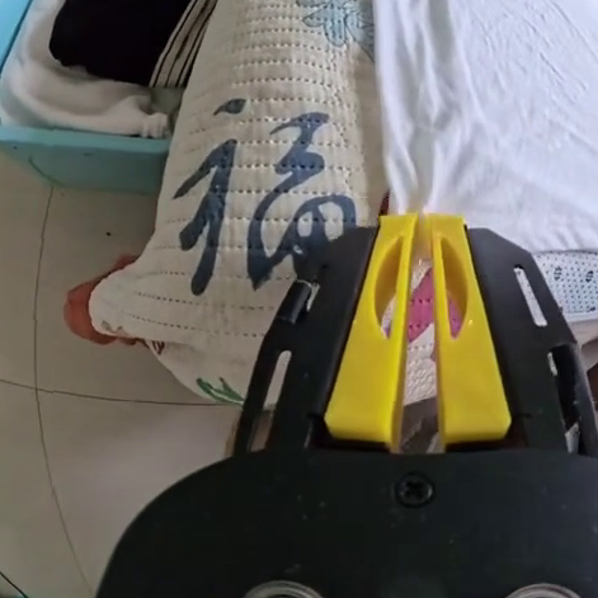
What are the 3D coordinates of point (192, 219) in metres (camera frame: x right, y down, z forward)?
(-0.054, -0.037, 0.177)

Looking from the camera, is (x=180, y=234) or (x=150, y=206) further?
(x=150, y=206)

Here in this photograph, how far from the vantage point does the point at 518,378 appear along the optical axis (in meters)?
0.06

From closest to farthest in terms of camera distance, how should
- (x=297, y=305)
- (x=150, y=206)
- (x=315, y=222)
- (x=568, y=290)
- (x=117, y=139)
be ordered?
1. (x=297, y=305)
2. (x=315, y=222)
3. (x=568, y=290)
4. (x=117, y=139)
5. (x=150, y=206)

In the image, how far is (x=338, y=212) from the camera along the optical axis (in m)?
0.17

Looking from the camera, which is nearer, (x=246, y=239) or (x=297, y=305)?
(x=297, y=305)

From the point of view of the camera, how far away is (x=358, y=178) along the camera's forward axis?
0.17m

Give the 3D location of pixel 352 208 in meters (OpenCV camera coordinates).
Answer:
(0.025, -0.043, 0.167)

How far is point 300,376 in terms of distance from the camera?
0.259 ft

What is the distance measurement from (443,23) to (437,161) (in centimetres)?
13.0

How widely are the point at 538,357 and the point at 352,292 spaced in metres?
0.05

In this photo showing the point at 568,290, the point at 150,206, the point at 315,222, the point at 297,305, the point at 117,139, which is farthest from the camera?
the point at 150,206

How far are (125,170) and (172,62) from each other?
0.14m

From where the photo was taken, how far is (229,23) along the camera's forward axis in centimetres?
19.7

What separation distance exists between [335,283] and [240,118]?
0.13 metres

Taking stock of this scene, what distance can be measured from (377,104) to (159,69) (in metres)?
0.34

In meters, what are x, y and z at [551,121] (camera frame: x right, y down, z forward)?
(0.193, -0.136, 0.204)

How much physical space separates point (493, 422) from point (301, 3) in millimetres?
250

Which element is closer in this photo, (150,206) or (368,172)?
(368,172)

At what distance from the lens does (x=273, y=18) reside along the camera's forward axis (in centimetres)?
18.2

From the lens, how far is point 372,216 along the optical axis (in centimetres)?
16.9

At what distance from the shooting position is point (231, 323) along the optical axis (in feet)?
0.58

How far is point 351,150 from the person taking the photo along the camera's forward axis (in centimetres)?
17.1
